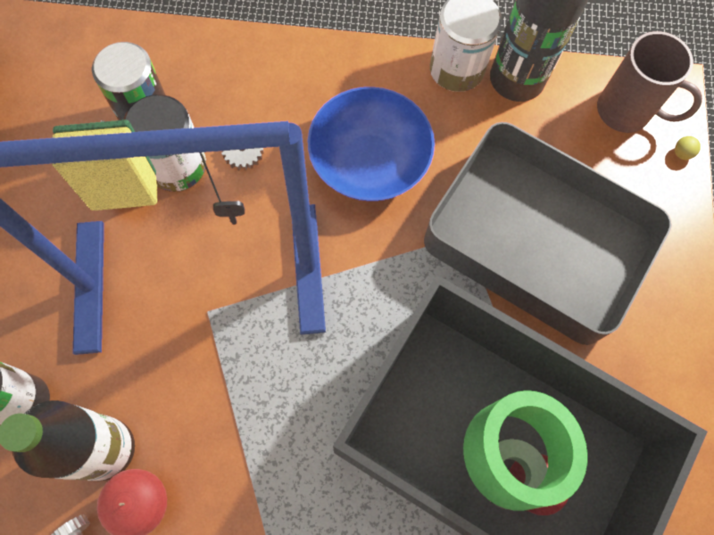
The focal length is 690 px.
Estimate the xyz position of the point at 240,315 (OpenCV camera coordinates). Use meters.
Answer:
(-0.137, 0.056, 0.812)

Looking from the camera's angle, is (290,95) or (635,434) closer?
(635,434)

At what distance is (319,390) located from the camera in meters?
0.787

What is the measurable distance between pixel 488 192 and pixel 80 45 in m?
0.575

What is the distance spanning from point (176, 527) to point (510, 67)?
0.663 metres

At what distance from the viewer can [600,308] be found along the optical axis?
0.822m

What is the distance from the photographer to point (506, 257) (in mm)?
840

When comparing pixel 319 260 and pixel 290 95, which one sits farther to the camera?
pixel 290 95

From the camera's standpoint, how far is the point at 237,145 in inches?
20.12

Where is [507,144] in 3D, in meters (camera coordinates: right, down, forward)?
(0.190, -0.155, 0.874)

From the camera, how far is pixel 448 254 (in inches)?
31.84

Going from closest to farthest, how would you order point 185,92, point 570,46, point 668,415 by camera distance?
point 668,415 < point 185,92 < point 570,46

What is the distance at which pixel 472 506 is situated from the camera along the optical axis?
74.9 cm

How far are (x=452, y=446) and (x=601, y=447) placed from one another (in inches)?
6.57

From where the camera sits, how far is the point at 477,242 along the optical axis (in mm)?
845

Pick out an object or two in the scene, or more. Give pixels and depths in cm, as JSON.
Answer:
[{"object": "sponge", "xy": [108, 174], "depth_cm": 55.0}, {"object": "bottle", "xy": [68, 442], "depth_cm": 60.1}, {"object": "can", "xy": [464, 43], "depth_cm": 81.5}, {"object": "bowl", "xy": [370, 144], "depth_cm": 88.4}]

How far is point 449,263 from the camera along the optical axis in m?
0.831

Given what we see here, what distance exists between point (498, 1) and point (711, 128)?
2.231 ft
